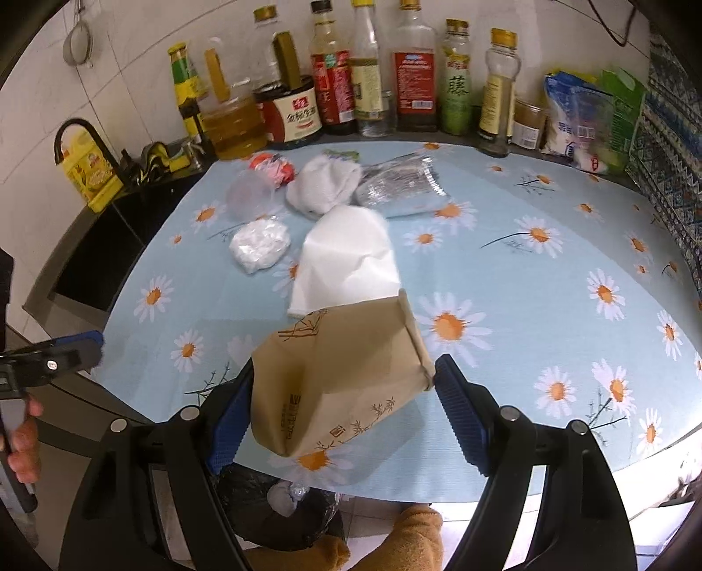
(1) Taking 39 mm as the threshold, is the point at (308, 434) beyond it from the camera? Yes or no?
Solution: yes
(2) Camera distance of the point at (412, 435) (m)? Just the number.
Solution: 0.150
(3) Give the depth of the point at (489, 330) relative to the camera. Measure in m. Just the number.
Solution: 0.182
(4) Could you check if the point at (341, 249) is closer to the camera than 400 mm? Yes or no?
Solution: yes
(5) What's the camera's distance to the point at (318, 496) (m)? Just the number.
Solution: 0.415
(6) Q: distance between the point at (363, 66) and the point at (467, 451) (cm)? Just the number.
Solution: 41.6
